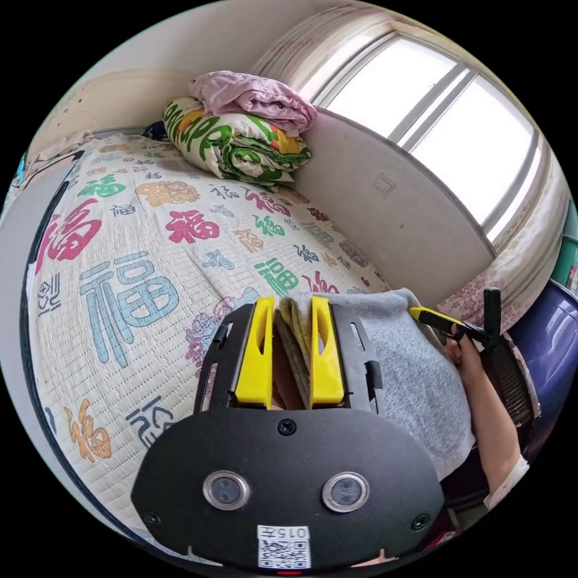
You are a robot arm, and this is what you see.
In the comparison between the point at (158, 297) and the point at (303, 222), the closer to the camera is the point at (158, 297).
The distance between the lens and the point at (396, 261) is 69.5 cm.
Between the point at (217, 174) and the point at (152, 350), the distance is 65.4 cm.
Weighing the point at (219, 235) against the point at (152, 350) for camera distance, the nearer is the point at (152, 350).
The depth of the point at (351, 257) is 67.2 cm.
